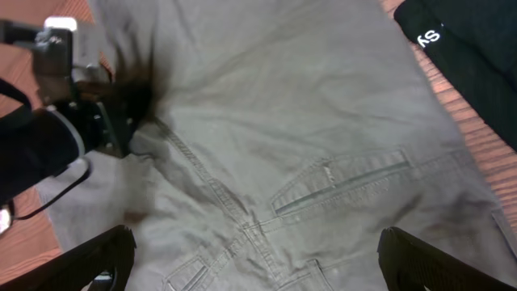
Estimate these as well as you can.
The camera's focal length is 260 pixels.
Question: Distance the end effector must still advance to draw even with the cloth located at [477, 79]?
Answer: 122mm.

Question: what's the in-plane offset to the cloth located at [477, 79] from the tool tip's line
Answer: 161mm right / 35mm up.

